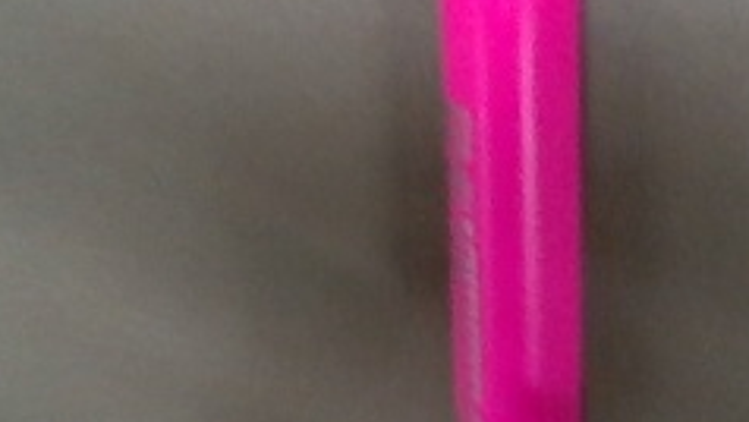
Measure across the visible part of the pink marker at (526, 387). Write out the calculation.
Actual span ~ 1.5 cm
Edges: (457, 387), (580, 387)
Span in the image = 580 - 457 = 123 px
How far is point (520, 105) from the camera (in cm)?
13.1
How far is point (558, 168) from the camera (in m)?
0.136
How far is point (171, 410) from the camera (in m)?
0.164
